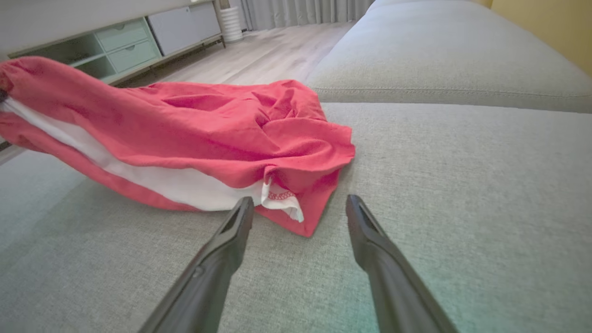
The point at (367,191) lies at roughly 169 millimetres from the camera.
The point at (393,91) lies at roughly 429 millimetres from the camera.
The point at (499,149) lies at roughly 189 millimetres from the camera.
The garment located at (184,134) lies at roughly 180 millimetres from the camera.
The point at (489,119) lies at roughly 239 millimetres from the camera.
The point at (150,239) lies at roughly 168 millimetres from the camera.
